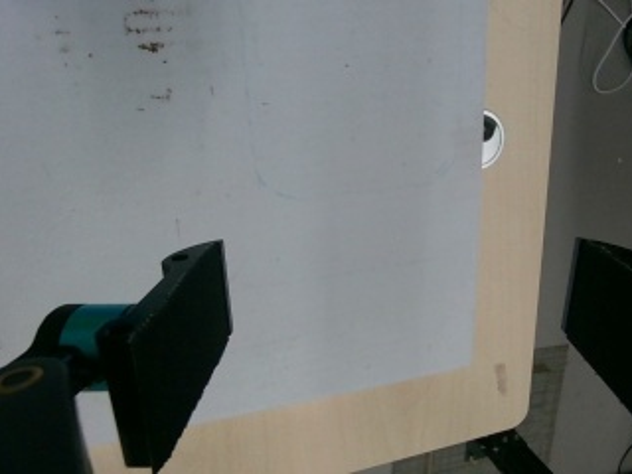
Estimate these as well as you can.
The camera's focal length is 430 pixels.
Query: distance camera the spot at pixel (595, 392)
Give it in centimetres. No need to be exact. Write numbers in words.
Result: one hundred thirty-seven centimetres
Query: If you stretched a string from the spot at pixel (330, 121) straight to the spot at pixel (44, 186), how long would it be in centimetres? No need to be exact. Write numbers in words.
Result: twenty-one centimetres
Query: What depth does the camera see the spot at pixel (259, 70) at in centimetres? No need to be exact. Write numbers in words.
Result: thirty-two centimetres
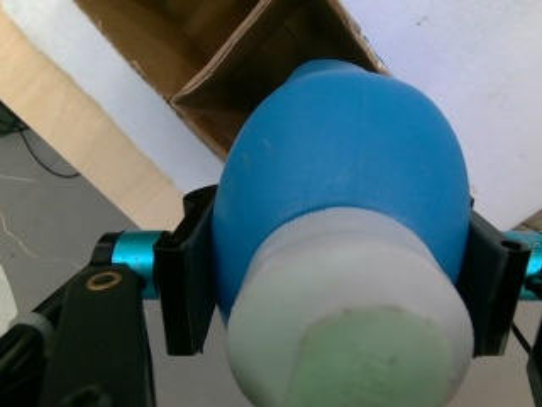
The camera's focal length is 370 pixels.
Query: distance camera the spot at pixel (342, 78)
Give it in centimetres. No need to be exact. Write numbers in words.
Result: eight centimetres
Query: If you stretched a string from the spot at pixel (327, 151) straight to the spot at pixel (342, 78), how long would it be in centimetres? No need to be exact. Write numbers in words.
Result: two centimetres
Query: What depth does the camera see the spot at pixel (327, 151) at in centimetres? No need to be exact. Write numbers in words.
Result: eight centimetres
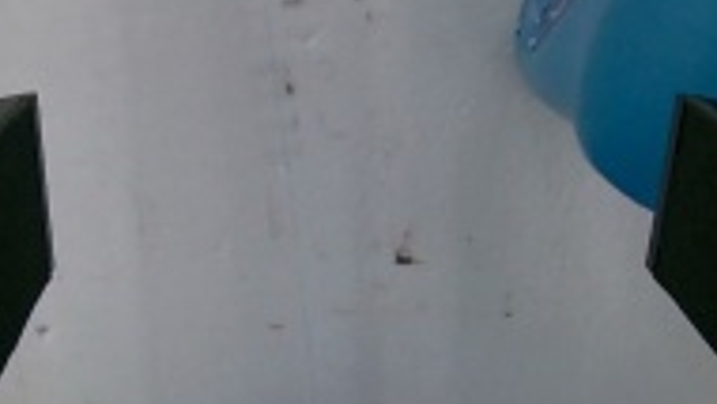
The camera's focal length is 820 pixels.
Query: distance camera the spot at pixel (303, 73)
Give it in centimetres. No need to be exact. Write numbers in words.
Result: thirty centimetres
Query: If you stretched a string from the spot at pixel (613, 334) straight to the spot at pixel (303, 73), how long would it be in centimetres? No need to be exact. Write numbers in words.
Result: fifteen centimetres
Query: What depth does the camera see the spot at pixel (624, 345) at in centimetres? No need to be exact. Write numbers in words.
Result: thirty-one centimetres
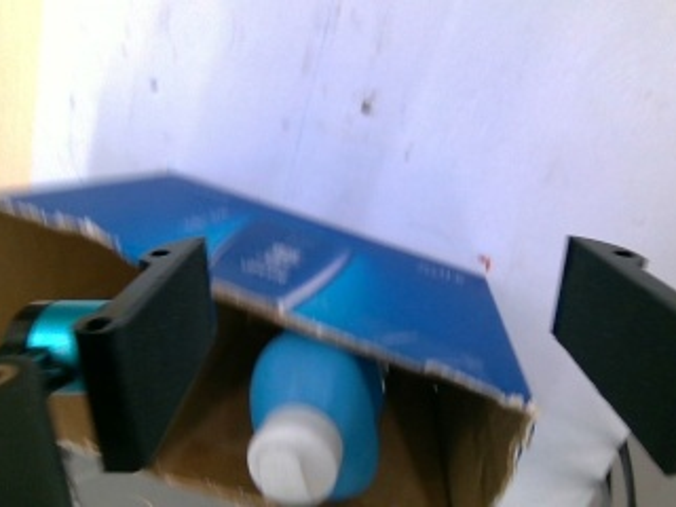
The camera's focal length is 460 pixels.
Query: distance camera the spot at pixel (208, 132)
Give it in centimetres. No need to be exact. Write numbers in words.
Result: thirty-three centimetres
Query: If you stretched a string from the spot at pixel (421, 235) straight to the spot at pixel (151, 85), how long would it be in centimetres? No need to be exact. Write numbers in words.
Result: twenty-two centimetres
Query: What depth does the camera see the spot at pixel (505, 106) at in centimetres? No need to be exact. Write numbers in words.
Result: twenty-nine centimetres
